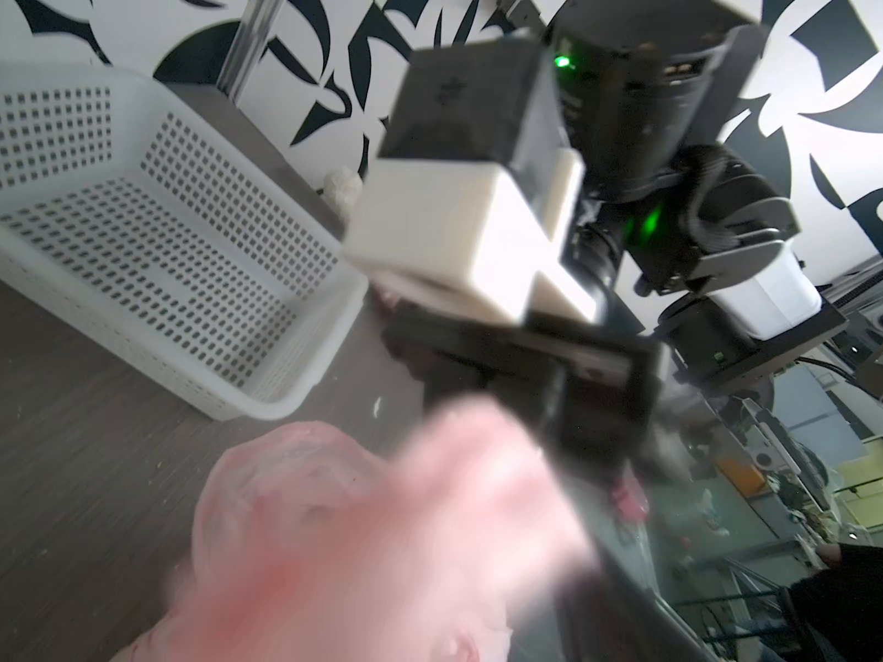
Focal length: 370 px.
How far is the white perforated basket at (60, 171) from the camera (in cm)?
39.4
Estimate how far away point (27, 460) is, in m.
0.273
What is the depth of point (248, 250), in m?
0.501
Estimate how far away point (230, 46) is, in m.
0.689
